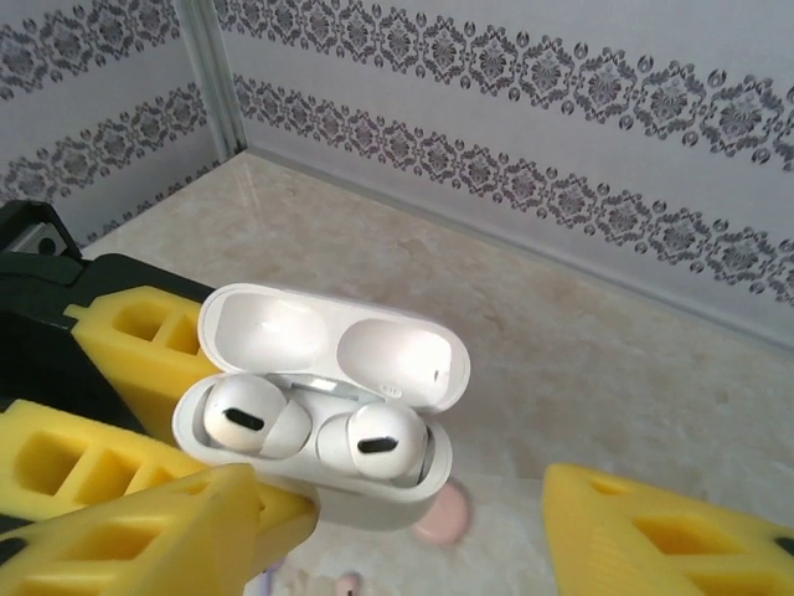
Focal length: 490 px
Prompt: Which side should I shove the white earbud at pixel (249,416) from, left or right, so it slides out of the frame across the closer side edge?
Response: right

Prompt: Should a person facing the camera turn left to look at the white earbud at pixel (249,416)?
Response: no

